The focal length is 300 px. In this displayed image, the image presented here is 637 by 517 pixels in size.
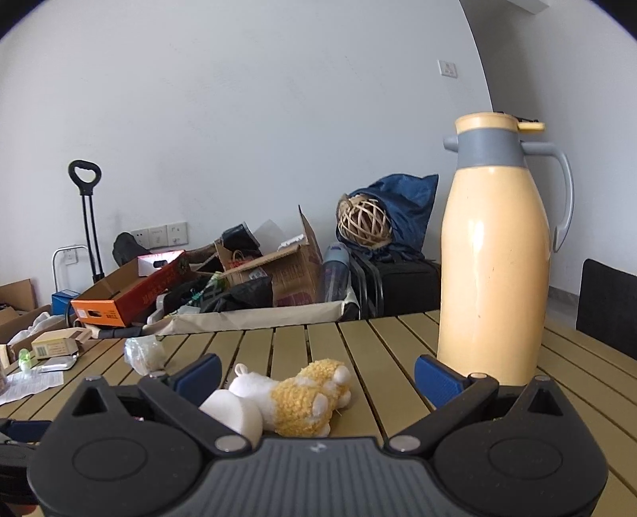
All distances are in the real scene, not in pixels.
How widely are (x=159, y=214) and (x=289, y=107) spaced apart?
0.668 metres

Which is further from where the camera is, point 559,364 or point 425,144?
point 425,144

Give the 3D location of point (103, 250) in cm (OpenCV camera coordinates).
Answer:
(-94.1, -15.9, 103.0)

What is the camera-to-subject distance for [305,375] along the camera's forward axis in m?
0.289

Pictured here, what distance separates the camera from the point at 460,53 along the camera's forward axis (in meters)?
0.996

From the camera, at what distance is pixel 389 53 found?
978 millimetres

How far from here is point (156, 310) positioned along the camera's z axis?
2.326 ft

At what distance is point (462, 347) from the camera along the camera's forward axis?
30.4 centimetres

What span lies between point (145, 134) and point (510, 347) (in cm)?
134.9

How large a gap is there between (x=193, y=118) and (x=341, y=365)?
1.135 meters

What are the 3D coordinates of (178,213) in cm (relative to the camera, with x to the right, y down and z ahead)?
(-55.8, -28.9, 104.9)

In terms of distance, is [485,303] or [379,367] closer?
[485,303]

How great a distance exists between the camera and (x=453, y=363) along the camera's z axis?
320 millimetres

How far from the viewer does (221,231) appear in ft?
3.551

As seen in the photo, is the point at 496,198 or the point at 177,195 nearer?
the point at 496,198

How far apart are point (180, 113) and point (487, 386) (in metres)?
1.296

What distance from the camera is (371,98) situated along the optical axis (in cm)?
101.5
